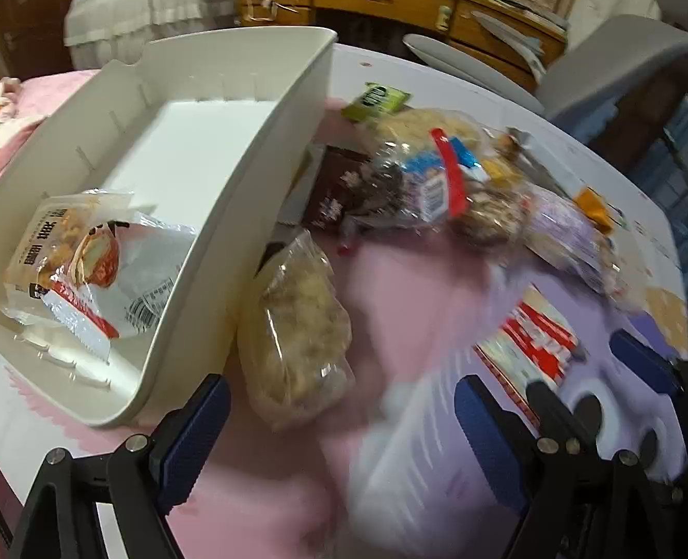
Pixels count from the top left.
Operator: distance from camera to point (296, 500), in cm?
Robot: 12.3 centimetres
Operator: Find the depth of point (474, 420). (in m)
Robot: 0.087 metres
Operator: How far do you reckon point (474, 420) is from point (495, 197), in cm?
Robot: 14.3 centimetres
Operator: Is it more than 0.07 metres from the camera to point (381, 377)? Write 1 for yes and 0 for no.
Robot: 1
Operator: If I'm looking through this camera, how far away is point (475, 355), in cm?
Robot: 16.4 centimetres
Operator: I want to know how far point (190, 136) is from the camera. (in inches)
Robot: 9.4 inches
